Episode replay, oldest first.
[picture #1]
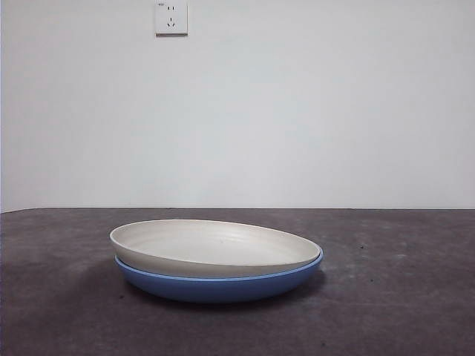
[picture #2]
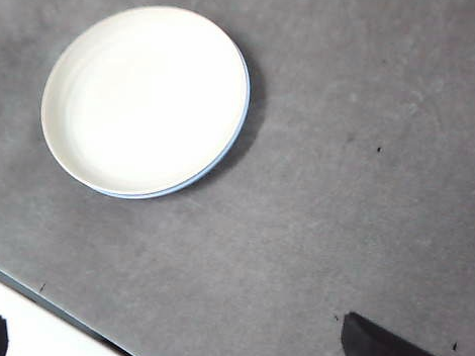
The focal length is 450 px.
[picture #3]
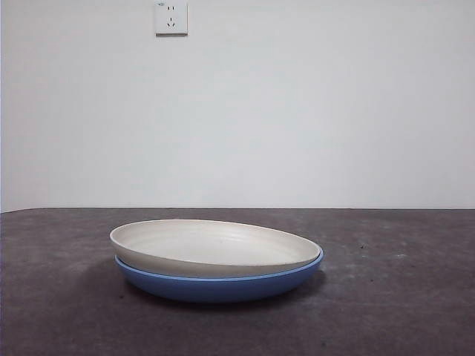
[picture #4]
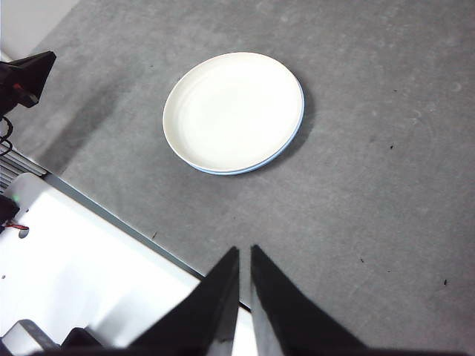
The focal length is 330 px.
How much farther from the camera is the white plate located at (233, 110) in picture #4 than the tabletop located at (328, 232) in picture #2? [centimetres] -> 11.9
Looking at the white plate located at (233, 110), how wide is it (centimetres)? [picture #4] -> 19.8
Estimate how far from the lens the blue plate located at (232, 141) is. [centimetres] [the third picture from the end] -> 40.1
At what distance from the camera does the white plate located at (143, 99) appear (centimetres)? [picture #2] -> 46.2
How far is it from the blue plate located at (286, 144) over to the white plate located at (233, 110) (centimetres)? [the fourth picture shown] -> 11.1
